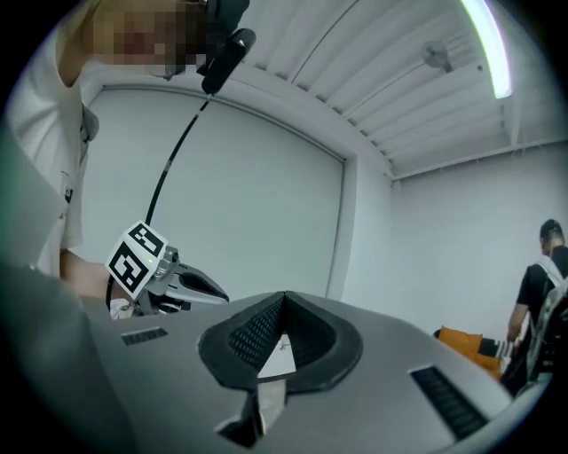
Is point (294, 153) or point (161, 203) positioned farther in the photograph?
point (294, 153)

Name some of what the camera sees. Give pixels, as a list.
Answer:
- white paper tea bag [279, 356]

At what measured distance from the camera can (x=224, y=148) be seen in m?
1.038

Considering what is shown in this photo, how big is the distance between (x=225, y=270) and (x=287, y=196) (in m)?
0.853

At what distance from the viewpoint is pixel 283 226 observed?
4.016ft

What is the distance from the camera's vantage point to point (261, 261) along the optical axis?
111.3cm

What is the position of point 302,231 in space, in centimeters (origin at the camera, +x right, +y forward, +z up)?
(16.2, 130.5, -6.3)

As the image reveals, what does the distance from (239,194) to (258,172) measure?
27.9cm

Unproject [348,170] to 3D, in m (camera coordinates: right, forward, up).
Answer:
(0.817, 1.586, 0.716)

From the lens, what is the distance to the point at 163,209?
32.34 inches

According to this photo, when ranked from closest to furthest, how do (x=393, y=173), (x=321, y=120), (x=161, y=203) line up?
1. (x=161, y=203)
2. (x=321, y=120)
3. (x=393, y=173)

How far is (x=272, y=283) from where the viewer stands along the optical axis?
1.138 m

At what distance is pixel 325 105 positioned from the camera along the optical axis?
47.55 inches

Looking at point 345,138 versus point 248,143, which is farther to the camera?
point 345,138

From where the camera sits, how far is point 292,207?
1.276 m

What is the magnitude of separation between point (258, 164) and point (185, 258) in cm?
100.5

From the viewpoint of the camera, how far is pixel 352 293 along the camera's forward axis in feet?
4.263

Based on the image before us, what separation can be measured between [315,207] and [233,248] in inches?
35.65
